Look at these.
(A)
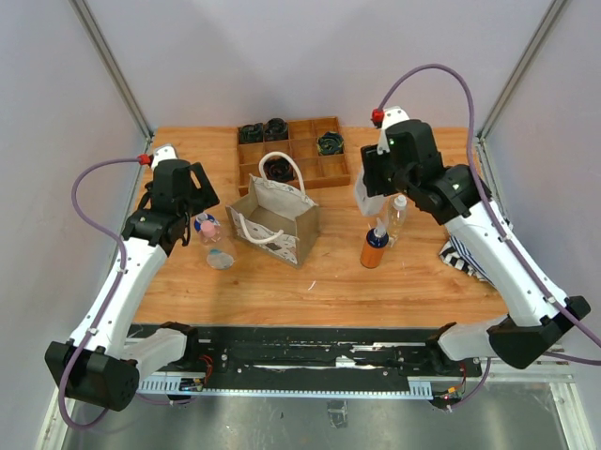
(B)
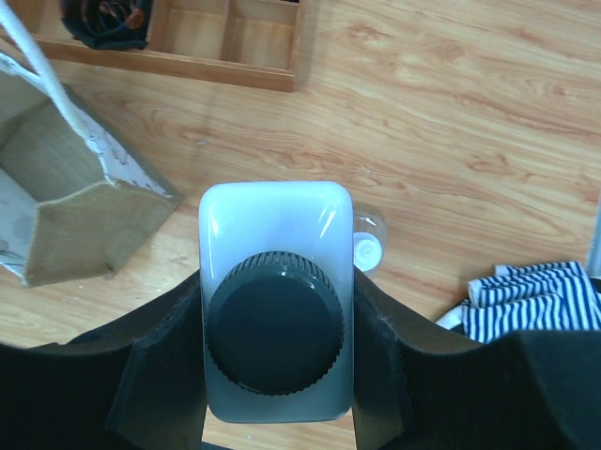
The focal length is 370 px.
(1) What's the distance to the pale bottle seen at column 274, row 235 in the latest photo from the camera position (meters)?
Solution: 0.104 meters
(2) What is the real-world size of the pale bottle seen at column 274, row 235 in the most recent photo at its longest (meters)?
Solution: 0.072 meters
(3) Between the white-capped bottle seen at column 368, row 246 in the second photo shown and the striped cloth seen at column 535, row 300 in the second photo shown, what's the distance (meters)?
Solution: 0.268 meters
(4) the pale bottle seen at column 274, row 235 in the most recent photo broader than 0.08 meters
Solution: no
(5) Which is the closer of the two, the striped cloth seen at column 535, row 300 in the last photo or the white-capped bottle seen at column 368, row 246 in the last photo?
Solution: the white-capped bottle
